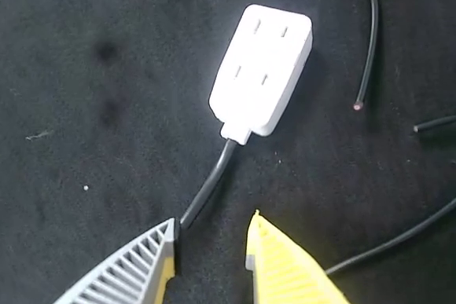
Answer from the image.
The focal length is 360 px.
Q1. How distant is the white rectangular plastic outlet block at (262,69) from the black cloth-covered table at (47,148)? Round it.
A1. approx. 12 cm

